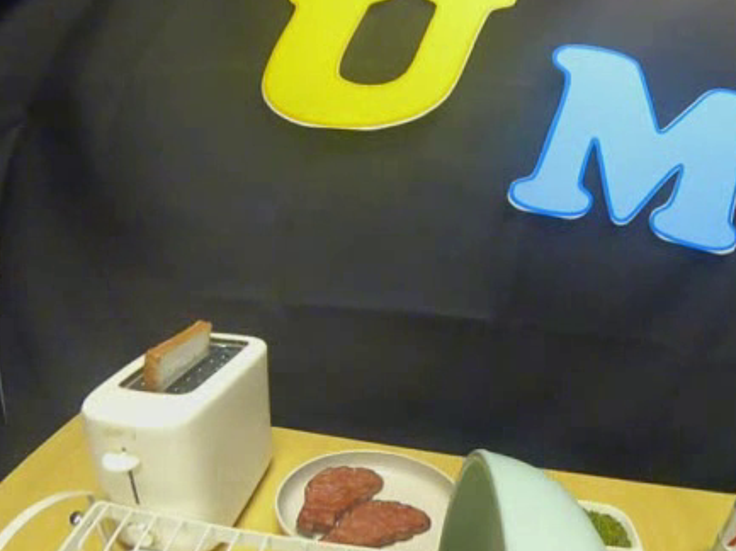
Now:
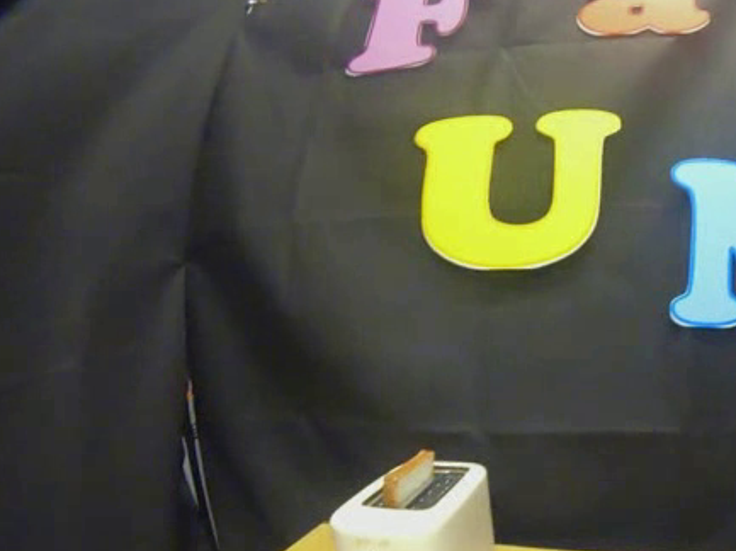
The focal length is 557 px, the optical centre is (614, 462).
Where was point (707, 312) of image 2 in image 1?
[550, 199]
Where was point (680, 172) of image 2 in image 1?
[563, 55]
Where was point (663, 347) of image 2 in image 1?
[494, 230]
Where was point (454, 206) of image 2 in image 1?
[303, 61]
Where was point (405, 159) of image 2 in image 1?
[271, 14]
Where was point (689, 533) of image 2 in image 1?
[486, 431]
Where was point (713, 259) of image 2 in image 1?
[570, 146]
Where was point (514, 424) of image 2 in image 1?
[313, 295]
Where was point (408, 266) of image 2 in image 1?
[239, 120]
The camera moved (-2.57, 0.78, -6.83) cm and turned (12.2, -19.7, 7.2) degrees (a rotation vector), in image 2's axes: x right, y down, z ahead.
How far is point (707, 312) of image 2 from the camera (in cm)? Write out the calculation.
Match in image 1: (550, 199)
Lens distortion: too large to triangulate
Depth by eye ≈ 79.2 cm
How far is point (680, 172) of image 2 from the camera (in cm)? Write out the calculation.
Match in image 1: (563, 55)
Lens distortion: too large to triangulate
Depth by eye ≈ 73.1 cm
